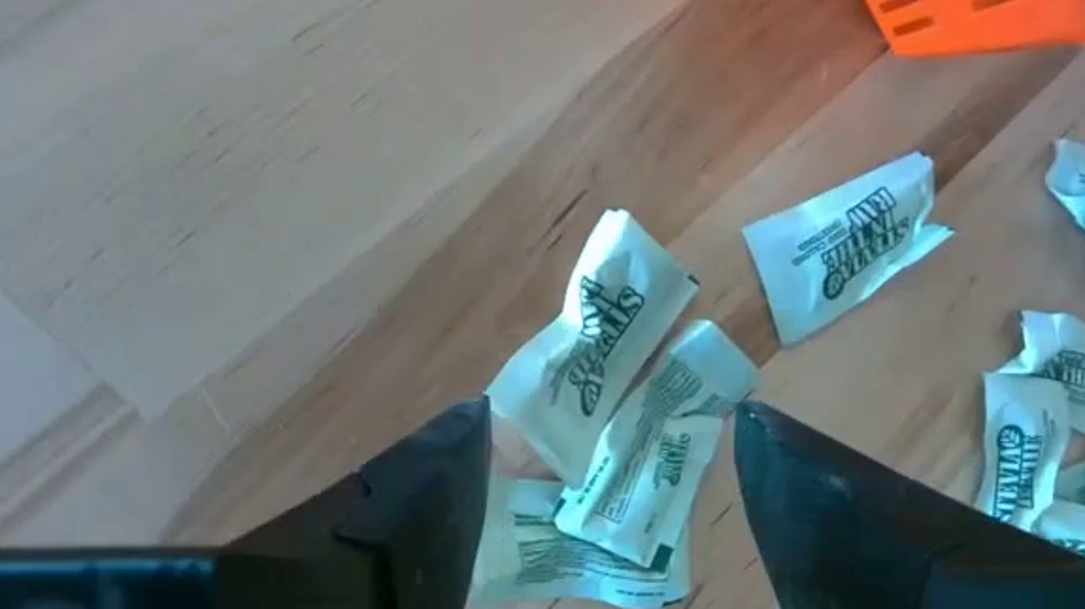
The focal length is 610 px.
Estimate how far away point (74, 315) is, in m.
0.116
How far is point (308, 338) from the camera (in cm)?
13.0
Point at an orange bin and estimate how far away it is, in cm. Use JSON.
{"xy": [942, 17], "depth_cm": 14.7}
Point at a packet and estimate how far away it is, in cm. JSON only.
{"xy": [833, 246], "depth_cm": 16.7}
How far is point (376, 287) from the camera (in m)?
0.134
